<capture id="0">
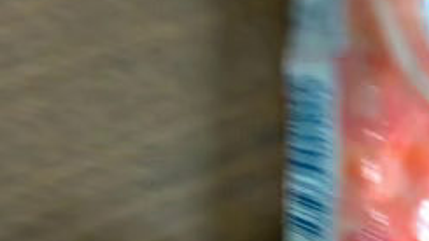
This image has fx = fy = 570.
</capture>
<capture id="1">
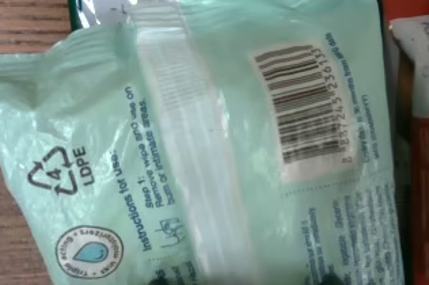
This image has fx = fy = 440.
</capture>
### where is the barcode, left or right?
Right.

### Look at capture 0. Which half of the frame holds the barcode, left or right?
Right.

